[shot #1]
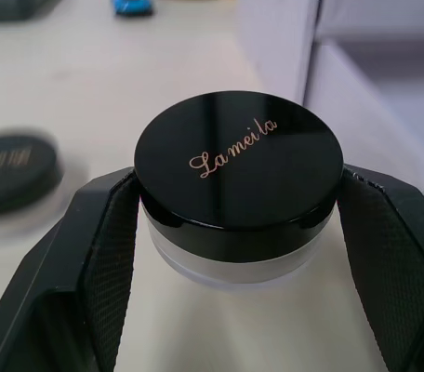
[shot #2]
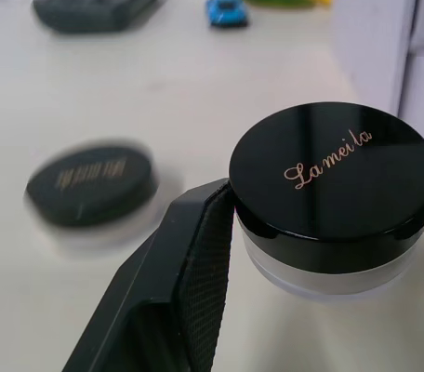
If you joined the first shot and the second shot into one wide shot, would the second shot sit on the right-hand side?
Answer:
no
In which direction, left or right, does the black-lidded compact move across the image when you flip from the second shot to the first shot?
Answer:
left
